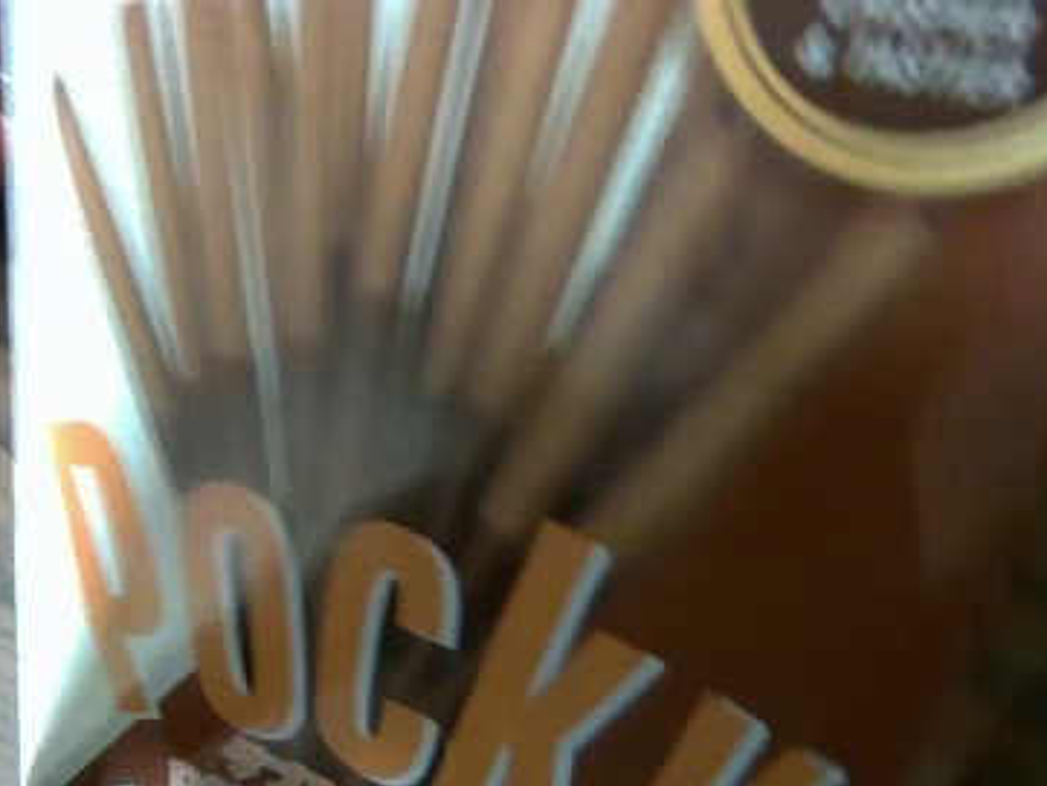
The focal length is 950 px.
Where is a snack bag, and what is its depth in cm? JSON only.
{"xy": [567, 308], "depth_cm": 5.9}
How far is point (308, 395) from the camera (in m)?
0.066
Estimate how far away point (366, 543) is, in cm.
6.7
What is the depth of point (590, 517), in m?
0.062
